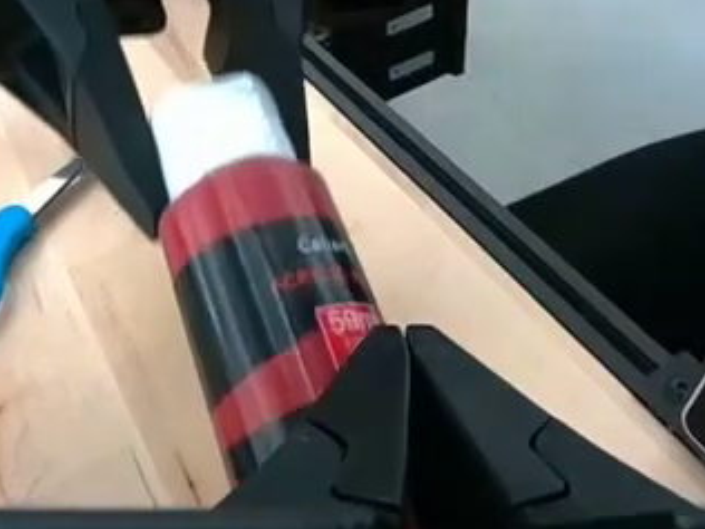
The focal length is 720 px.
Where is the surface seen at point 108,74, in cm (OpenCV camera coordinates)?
(-4.8, -3.7, 14.0)

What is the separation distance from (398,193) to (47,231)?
0.150m

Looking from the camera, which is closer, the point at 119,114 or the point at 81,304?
the point at 119,114

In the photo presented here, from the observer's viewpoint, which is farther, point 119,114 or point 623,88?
point 623,88

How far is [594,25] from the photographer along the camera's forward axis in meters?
1.784

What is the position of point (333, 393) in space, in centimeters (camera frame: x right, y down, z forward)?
(-0.2, 1.4, 8.1)

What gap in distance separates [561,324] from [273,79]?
0.151 m

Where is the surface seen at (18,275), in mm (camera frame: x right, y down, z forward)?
(-136, 4, 290)

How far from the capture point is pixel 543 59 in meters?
1.706

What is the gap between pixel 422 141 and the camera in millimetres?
326

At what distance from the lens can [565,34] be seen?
5.784ft

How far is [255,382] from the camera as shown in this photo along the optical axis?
0.351 ft

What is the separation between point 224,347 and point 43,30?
0.076 metres

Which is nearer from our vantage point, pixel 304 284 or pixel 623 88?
pixel 304 284

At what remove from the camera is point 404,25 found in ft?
1.923

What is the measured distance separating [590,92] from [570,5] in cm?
37.6

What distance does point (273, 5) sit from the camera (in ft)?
0.525

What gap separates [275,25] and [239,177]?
2.06 inches

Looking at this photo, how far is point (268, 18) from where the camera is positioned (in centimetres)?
15.9

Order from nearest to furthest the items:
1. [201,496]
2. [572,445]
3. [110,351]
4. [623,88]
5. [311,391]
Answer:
[572,445] < [311,391] < [201,496] < [110,351] < [623,88]

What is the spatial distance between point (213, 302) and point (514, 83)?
1.638 metres

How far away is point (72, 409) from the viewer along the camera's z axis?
24.9 cm

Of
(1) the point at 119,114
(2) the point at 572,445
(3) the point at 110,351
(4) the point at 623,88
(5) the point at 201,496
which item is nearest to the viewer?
(2) the point at 572,445
